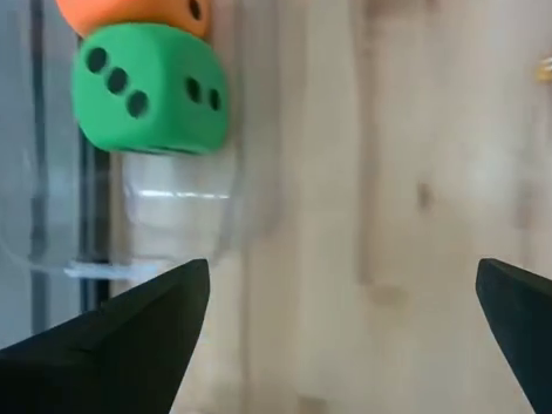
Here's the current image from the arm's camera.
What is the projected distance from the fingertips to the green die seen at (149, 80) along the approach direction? approximately 152 millimetres
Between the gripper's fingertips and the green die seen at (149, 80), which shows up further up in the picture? the green die seen at (149, 80)
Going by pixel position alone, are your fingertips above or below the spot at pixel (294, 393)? above
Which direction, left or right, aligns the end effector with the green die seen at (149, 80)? left
